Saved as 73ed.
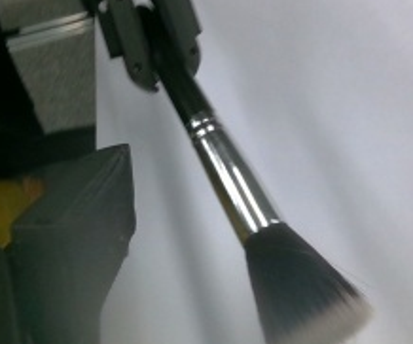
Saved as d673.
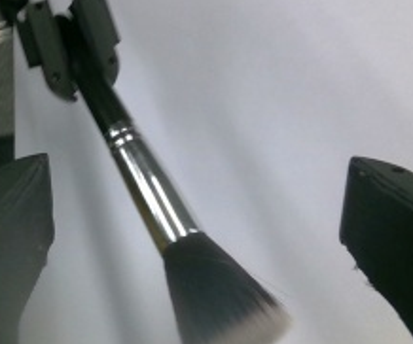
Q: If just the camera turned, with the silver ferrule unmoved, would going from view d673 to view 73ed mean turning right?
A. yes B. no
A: B. no
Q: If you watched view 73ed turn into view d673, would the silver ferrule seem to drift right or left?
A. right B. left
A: B. left
